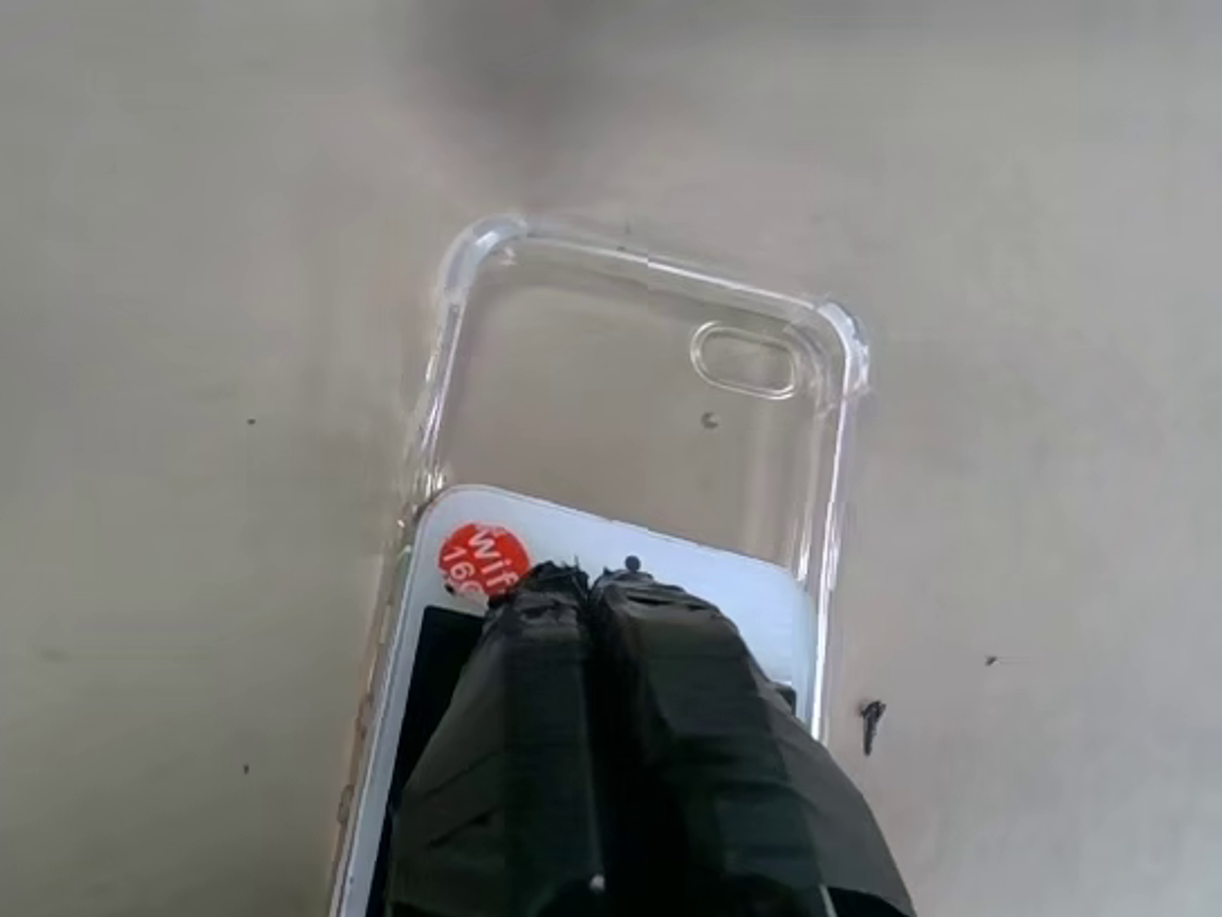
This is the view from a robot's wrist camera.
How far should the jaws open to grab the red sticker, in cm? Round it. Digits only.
1
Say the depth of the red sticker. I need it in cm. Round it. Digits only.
11
